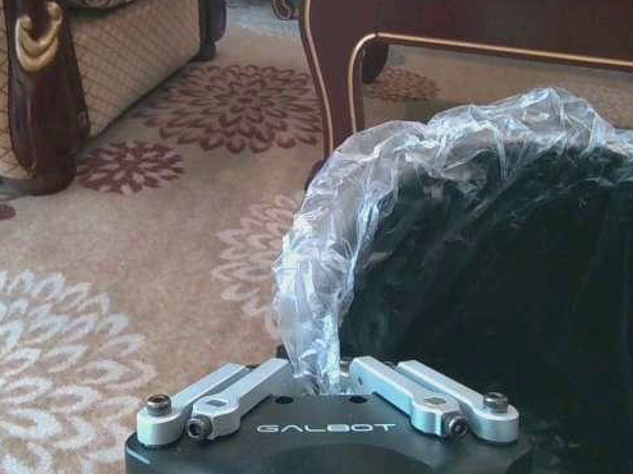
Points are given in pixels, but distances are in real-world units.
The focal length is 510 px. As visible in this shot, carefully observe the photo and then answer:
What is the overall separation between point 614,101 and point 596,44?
0.987 meters

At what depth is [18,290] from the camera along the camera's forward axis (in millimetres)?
696

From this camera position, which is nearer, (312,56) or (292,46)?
(312,56)

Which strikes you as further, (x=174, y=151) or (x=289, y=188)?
(x=174, y=151)

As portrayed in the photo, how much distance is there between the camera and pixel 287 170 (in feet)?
3.446

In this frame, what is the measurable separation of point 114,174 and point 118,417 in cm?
56.2

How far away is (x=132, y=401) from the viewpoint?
1.881 feet

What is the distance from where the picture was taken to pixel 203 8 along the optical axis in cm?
142.7

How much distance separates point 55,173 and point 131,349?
431 mm

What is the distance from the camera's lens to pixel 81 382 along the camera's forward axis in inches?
23.14

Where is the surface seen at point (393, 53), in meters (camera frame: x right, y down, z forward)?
(0.267, -0.647, 1.782)

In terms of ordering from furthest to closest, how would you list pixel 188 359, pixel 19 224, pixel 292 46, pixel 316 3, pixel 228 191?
1. pixel 292 46
2. pixel 228 191
3. pixel 19 224
4. pixel 316 3
5. pixel 188 359

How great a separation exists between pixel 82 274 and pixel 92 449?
300 mm

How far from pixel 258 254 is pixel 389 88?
34.26 inches

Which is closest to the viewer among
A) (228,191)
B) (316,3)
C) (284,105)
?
(316,3)

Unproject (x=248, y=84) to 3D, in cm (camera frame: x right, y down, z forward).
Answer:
(-19.4, -43.4, 142.5)

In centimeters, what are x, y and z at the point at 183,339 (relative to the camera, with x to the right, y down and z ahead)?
(-17.7, 13.6, 65.9)

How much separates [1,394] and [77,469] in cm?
14.5

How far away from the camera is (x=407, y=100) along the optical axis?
4.668 ft

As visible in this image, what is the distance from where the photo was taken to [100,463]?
51.2cm

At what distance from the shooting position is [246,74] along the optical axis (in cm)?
149.0

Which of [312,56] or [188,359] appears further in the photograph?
[312,56]

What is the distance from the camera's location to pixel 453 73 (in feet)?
5.437
